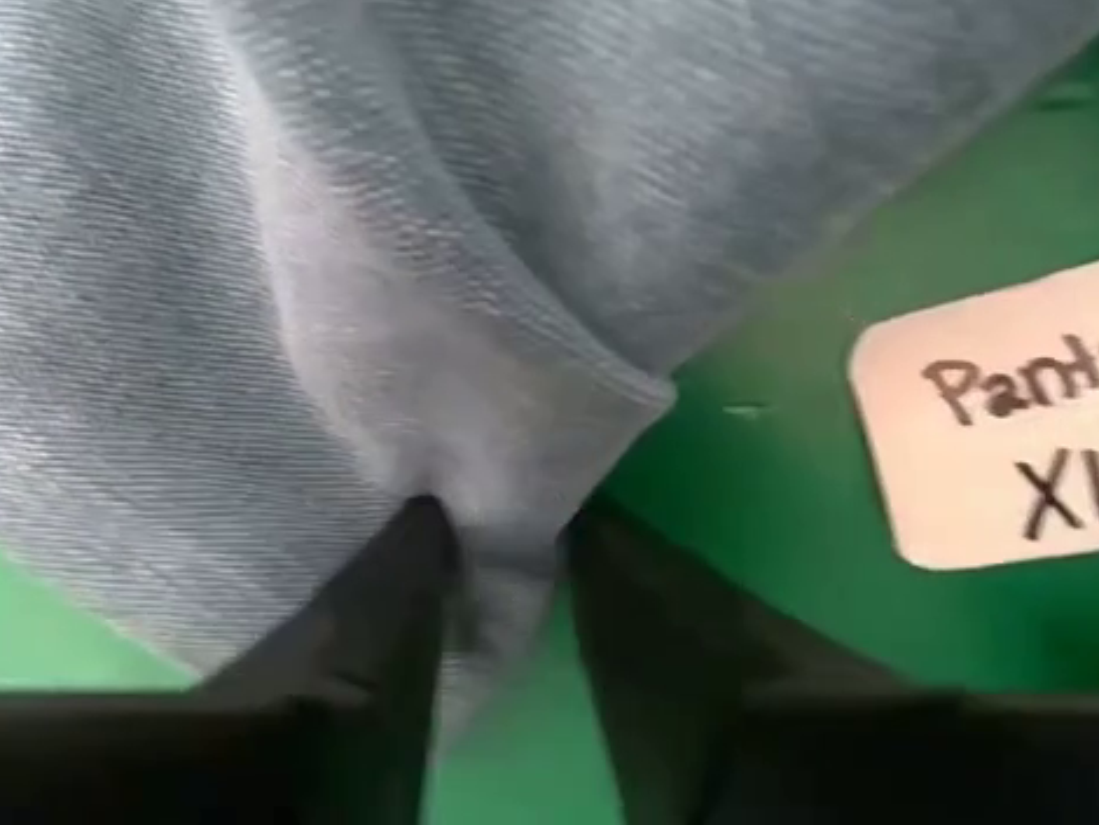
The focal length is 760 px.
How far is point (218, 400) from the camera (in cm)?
10.3
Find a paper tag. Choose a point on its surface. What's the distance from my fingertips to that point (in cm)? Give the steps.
Where the fingertips would meet: at (512, 533), depth ≈ 10.9 cm
Paper tag: at (1020, 382), depth ≈ 9.3 cm
Ahead = object depth − fingertip depth = 9.3 − 10.9 = -1.6 cm
Right of the fingertips ≈ 6.2 cm
Down from the fingertips ≈ -2.1 cm
Distance = √(ahead² + right² + down²) = √((-1.6)² + 6.2² + (-2.1)²) = 6.7 cm
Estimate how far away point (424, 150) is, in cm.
8.6
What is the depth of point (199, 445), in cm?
10.3
